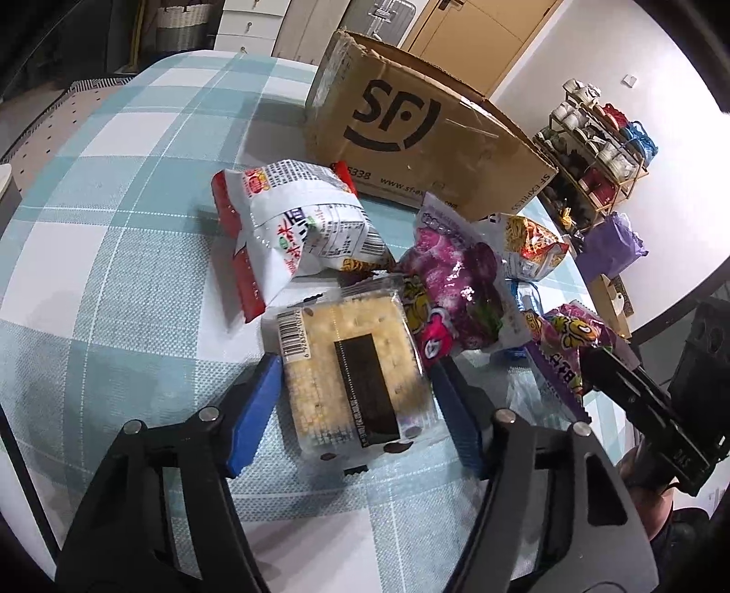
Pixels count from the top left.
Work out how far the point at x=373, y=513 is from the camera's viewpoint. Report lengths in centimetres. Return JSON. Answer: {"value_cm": 12.7}
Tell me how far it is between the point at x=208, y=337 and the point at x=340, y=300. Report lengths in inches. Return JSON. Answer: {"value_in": 3.2}
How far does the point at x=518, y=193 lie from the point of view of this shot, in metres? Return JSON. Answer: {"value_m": 0.258}
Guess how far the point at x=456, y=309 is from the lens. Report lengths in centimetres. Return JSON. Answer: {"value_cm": 15.4}
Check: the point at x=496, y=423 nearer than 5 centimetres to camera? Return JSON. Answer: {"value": false}
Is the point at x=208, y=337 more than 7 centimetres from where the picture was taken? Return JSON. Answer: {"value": true}
